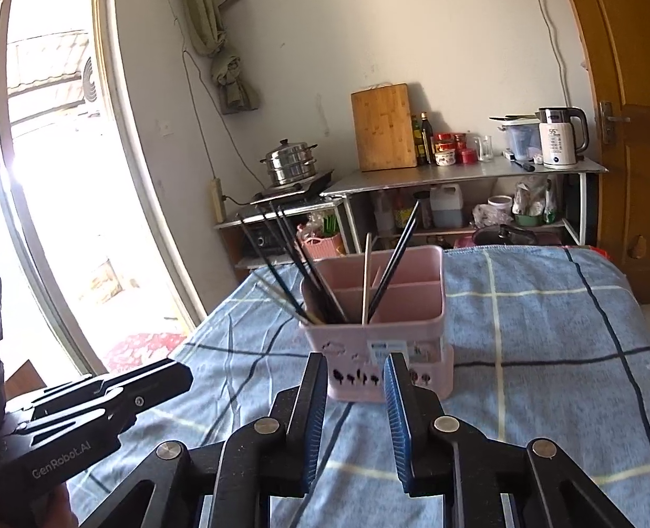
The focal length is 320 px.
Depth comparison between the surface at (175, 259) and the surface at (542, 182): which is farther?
The surface at (175, 259).
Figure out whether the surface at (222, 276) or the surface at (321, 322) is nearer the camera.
The surface at (321, 322).
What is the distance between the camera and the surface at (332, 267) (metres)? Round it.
0.4 m.
